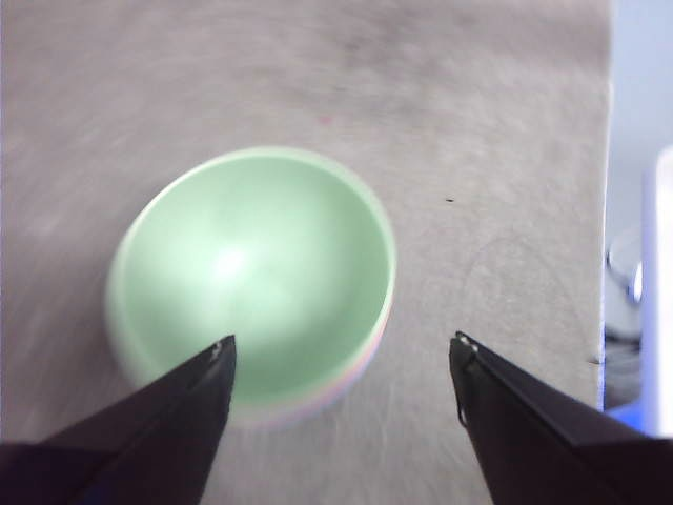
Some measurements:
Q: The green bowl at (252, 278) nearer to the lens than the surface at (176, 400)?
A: no
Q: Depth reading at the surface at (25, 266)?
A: approx. 0.377 metres
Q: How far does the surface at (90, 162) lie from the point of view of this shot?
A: approx. 0.437 metres
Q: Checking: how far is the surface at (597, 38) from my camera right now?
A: approx. 0.453 metres
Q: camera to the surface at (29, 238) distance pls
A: approx. 0.391 metres
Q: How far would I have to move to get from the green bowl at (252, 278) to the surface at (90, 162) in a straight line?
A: approx. 0.230 metres
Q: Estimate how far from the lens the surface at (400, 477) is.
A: approx. 0.303 metres
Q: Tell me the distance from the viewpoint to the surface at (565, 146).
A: approx. 0.391 metres
